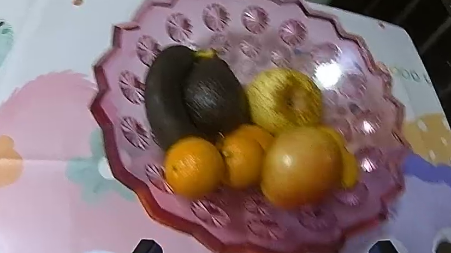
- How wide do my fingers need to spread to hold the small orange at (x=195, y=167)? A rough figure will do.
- 40 mm
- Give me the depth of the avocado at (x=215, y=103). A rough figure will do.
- 266 mm
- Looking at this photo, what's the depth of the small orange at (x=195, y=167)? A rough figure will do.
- 218 mm
